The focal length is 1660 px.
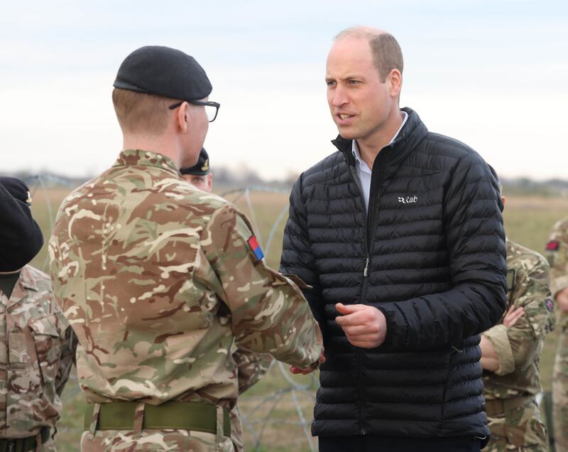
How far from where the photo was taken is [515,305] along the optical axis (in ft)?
29.7

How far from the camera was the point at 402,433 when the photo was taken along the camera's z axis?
6.30 meters

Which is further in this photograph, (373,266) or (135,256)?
(373,266)

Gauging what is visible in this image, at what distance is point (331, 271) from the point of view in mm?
6584

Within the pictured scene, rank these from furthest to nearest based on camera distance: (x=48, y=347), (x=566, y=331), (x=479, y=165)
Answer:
(x=566, y=331) → (x=48, y=347) → (x=479, y=165)

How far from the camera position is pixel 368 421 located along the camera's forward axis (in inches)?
252

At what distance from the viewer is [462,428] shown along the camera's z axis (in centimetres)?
621

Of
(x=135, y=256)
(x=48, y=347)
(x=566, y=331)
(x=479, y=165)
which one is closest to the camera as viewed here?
(x=135, y=256)

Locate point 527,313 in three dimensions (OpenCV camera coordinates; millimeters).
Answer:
(1315, 469, 8940)

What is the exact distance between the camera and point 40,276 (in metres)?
8.41

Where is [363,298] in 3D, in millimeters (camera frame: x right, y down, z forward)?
(308, 278, 6395)

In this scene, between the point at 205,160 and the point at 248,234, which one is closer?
the point at 248,234

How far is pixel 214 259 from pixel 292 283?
40 centimetres

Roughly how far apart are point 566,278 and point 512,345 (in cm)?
373

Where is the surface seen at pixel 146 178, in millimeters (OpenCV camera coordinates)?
(-454, -156, 5478)

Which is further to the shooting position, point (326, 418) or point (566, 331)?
point (566, 331)

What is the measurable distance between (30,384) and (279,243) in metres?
35.3

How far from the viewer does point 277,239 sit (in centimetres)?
4611

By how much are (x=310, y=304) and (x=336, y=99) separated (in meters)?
0.84

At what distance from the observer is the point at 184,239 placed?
17.2ft

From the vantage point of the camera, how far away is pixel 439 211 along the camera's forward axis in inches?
246

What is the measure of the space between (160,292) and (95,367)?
414 mm

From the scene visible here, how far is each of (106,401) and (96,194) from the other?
69cm
